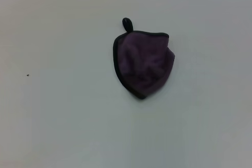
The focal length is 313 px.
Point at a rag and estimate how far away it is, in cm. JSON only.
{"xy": [143, 64], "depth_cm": 58.8}
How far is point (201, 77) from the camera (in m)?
0.60
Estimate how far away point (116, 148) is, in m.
0.51
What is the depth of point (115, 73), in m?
0.59
